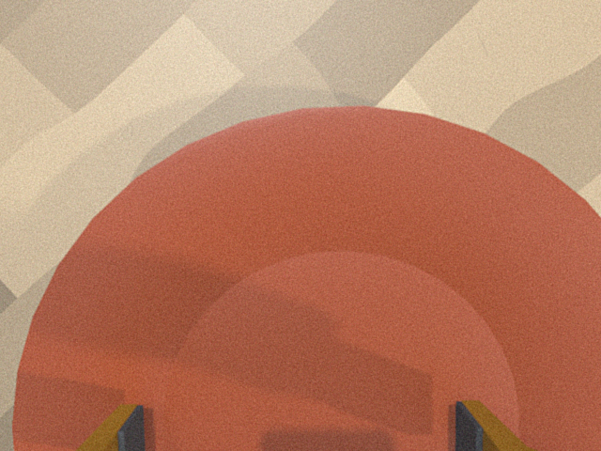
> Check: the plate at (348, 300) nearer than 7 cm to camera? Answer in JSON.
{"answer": false}
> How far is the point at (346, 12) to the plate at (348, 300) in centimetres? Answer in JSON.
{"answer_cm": 10.2}
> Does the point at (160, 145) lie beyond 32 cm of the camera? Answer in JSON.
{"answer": false}
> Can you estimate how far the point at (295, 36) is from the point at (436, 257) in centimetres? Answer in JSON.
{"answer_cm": 9.2}
